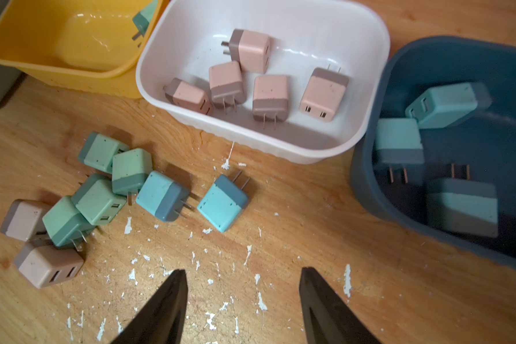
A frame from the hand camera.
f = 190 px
### How much left-right adjustment before the fingers are lined up with the white bin at pixel (334,34)?
4.1 in to the right.

### How far should you strafe to line up with the dusty pink plug at pixel (324,91)?
3.5 in to the right.

### tcp to the dusty pink plug at pixel (324,91) along the approach axis, how far
Approx. 6.6 in.

